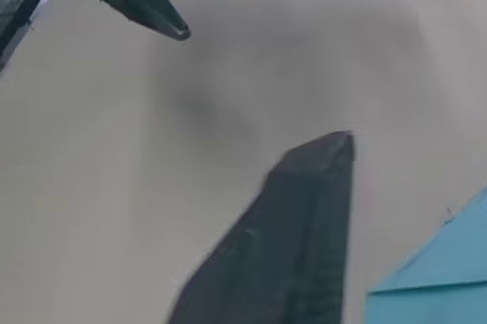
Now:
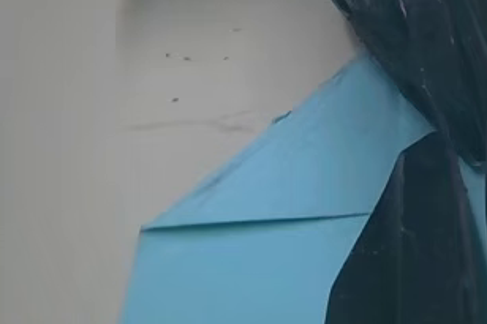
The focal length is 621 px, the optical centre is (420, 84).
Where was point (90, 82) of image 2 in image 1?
out of view
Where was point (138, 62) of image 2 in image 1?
out of view
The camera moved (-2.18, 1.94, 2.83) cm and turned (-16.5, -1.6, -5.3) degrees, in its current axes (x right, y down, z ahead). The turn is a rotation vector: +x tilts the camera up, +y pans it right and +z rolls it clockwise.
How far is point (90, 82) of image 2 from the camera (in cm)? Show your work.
Same point in image 1: out of view, so can't triangulate
Estimated depth ≈ 13.2 cm
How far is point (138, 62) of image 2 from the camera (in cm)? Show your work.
Same point in image 1: out of view, so can't triangulate
Estimated depth ≈ 13.4 cm
